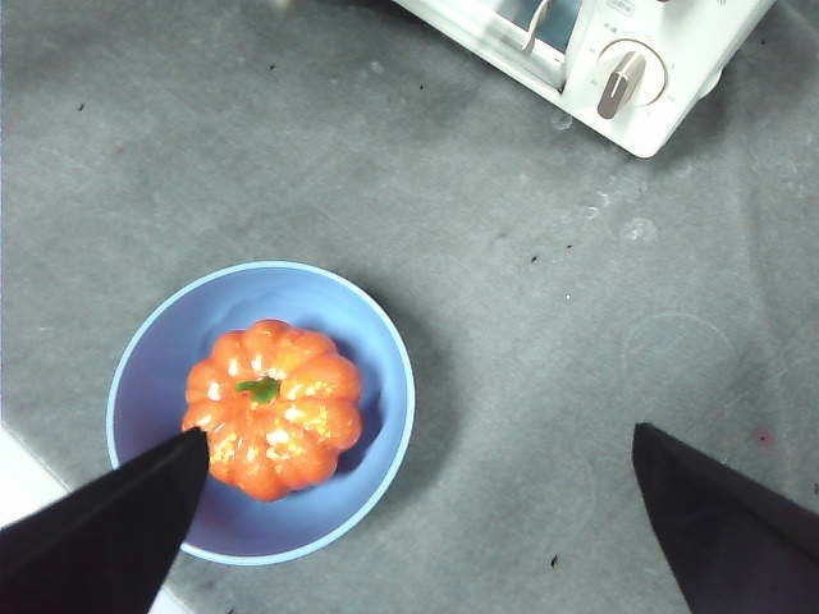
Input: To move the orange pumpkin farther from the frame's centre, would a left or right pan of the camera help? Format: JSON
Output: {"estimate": "right"}
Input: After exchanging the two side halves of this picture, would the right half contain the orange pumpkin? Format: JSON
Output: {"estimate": "yes"}
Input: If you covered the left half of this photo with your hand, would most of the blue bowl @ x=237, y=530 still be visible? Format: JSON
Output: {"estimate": "no"}
